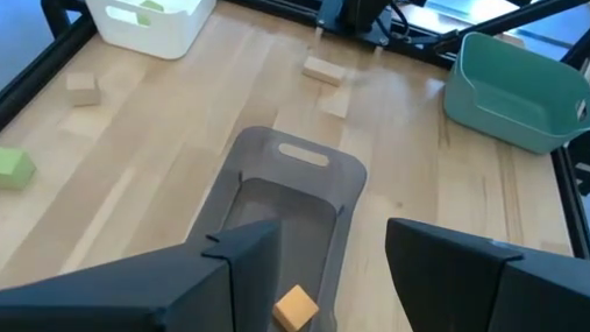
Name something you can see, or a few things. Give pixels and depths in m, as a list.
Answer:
- orange block [296,310]: 0.345 m

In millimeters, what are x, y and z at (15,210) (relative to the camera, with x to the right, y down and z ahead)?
(-286, 45, 386)

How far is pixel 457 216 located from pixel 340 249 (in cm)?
17.8

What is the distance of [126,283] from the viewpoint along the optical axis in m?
0.05

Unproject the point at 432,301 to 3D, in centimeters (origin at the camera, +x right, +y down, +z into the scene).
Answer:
(3.0, 2.9, 8.0)

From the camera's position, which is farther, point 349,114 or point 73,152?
point 349,114

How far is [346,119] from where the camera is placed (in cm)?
54.9

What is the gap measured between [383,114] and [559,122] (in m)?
0.29

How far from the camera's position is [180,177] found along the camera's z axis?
44.5 cm

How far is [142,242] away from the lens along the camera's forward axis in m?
0.39

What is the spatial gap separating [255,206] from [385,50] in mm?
396

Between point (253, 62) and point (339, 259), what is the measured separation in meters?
0.34

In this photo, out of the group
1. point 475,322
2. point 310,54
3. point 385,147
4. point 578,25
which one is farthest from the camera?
point 578,25

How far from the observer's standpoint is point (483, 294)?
6.4 cm

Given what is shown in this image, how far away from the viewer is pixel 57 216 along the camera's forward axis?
1.282 ft

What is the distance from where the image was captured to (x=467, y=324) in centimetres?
6.9

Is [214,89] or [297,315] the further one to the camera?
[214,89]

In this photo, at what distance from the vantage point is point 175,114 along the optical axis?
0.50 metres
